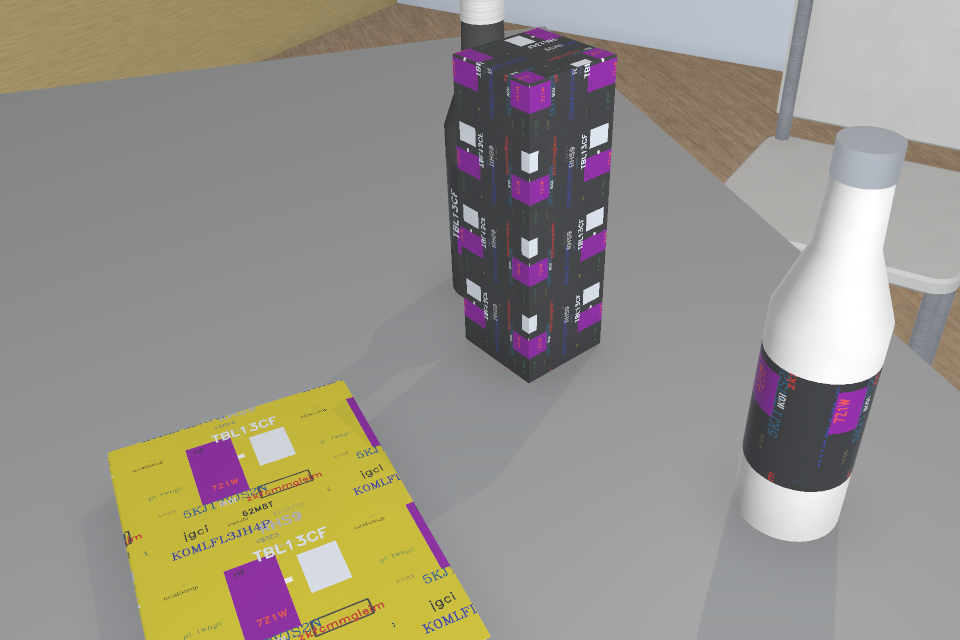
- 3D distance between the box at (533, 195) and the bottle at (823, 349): 196 mm
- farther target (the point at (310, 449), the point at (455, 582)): The point at (310, 449)
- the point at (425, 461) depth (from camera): 574 mm
